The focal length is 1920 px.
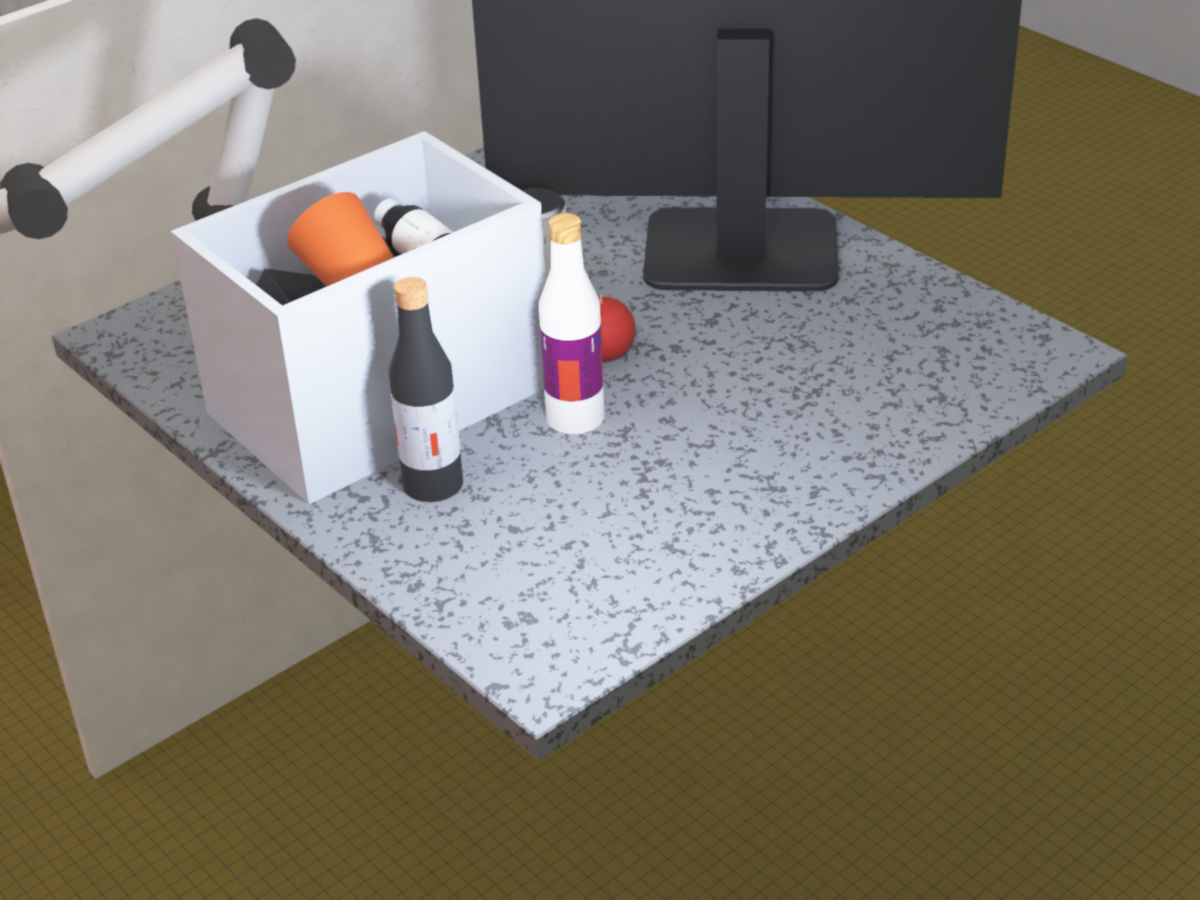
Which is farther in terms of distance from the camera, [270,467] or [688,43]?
[688,43]

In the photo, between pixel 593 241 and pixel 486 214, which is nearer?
pixel 486 214

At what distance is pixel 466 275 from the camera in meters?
1.87

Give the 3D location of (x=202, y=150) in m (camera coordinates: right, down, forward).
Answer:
(-0.505, -0.380, 2.437)

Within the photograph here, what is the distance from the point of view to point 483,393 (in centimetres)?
195.7

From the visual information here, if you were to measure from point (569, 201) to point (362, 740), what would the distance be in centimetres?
95.5

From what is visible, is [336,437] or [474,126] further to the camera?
[474,126]

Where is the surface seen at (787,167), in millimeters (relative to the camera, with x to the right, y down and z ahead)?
(209, -315, 2138)

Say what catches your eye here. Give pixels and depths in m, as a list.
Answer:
- cup (337,239): 1.844 m

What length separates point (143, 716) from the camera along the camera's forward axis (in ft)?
9.23

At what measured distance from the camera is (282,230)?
1937 millimetres

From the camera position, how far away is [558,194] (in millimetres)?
2091

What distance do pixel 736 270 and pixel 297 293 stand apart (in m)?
0.53

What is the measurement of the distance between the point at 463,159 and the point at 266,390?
1.059 feet

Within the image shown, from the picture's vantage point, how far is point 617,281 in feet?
7.13

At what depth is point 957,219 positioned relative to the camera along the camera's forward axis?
396.6 centimetres

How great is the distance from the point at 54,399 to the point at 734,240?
2.995 feet

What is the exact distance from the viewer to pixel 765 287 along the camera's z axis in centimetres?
214.1
